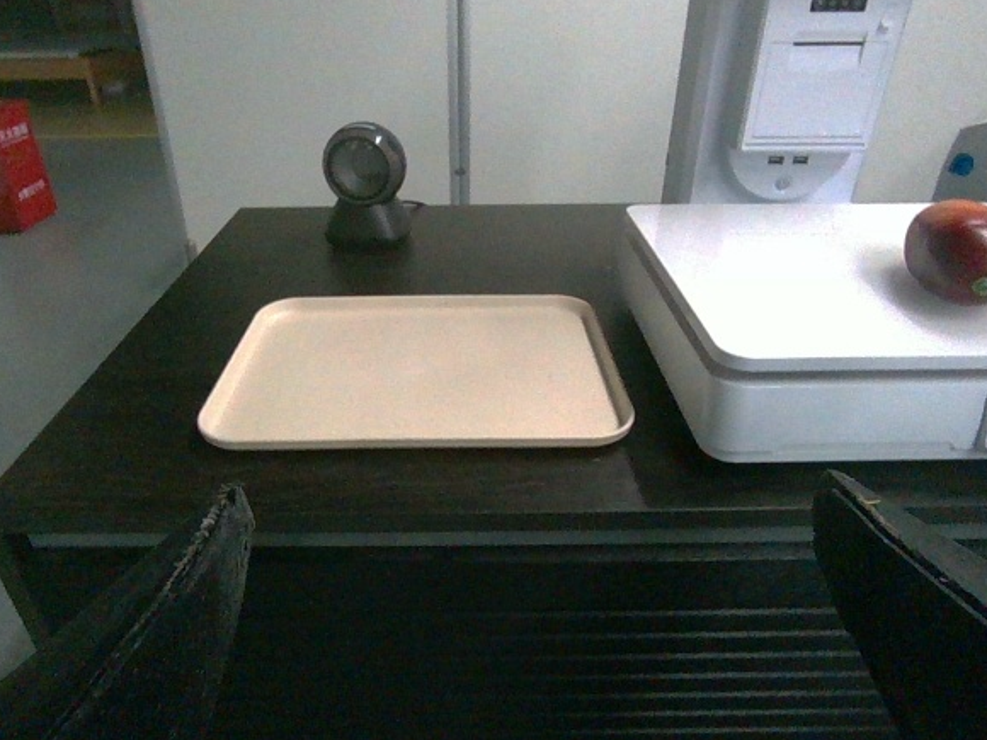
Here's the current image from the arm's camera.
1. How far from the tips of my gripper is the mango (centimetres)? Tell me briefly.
The gap is 43.4 cm.
